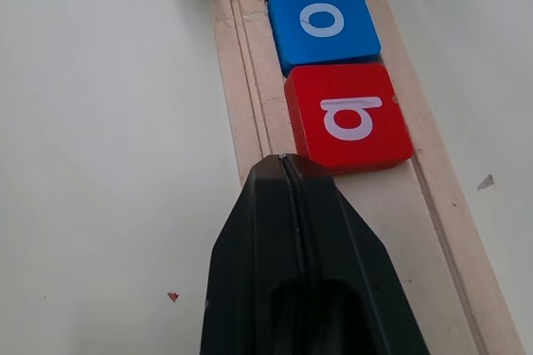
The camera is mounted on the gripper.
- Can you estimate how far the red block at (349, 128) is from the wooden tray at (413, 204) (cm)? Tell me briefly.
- Roughly 2.6 cm.
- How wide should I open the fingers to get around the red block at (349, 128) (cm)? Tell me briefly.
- Probably around 2.8 cm.
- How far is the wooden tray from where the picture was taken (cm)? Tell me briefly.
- 9.7 cm.
